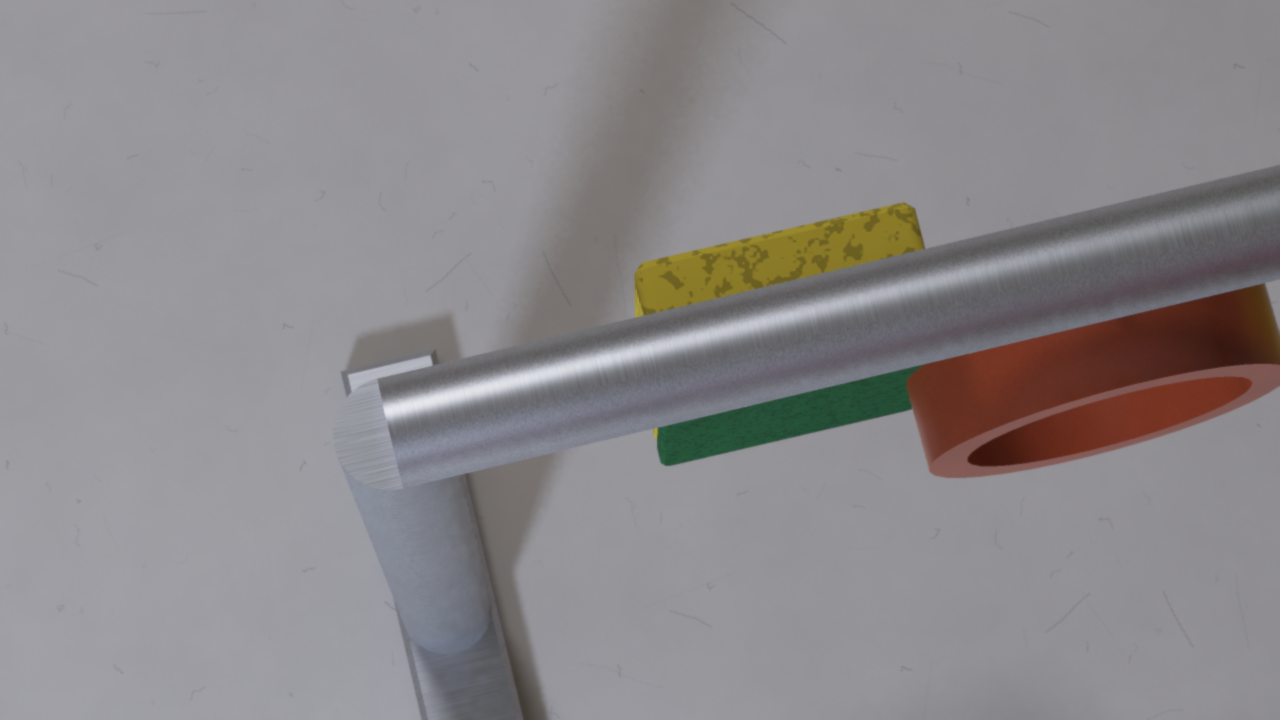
Of the spot at pixel (1146, 187) and the spot at pixel (1045, 362), the more remote from the camera is the spot at pixel (1146, 187).
The estimated distance from the spot at pixel (455, 665) to the spot at pixel (1045, 362) is 0.29 meters.
The vector from the spot at pixel (882, 635) to the spot at pixel (1146, 187) has a length of 0.16 meters.
The segment joining the spot at pixel (1213, 643) and the spot at pixel (449, 678) has a length of 0.23 meters.
From where the picture was taken, the spot at pixel (455, 665) is about 1.28 meters away.
The depth of the spot at pixel (473, 501) is 1.30 meters.
